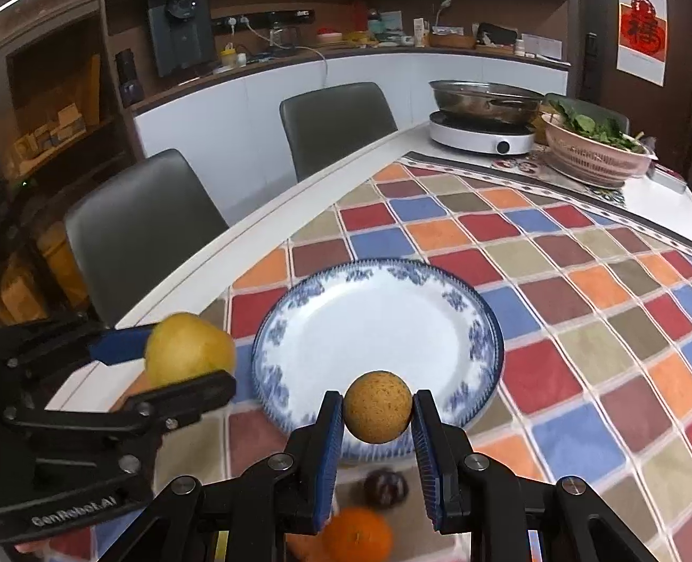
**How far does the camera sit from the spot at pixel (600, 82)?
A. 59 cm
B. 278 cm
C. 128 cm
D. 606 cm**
C.

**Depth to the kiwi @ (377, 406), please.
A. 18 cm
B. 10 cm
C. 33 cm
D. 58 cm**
B.

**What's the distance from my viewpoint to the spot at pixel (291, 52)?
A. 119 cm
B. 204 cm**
A.

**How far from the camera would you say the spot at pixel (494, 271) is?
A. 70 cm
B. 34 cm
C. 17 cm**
B.

